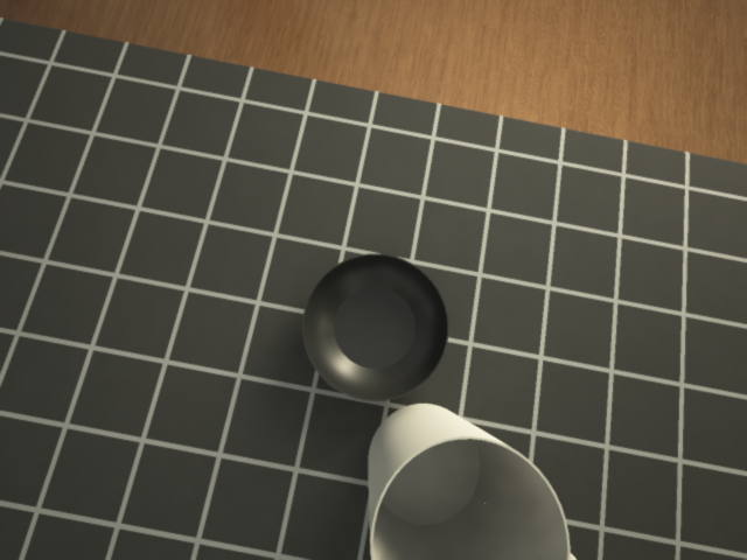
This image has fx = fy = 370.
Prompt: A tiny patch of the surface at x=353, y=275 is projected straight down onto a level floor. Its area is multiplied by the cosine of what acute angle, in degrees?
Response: 42 degrees

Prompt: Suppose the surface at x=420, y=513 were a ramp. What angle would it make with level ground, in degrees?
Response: 0 degrees

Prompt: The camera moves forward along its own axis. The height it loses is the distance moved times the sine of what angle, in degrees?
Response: 79 degrees

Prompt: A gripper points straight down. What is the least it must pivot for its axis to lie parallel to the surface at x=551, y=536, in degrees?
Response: 1 degree

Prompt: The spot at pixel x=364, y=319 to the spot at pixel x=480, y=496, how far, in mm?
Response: 154 mm

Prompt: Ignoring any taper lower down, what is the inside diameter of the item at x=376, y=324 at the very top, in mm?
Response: 107 mm

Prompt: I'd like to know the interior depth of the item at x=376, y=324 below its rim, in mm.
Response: 26 mm

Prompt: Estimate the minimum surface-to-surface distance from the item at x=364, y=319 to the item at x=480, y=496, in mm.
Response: 12 mm

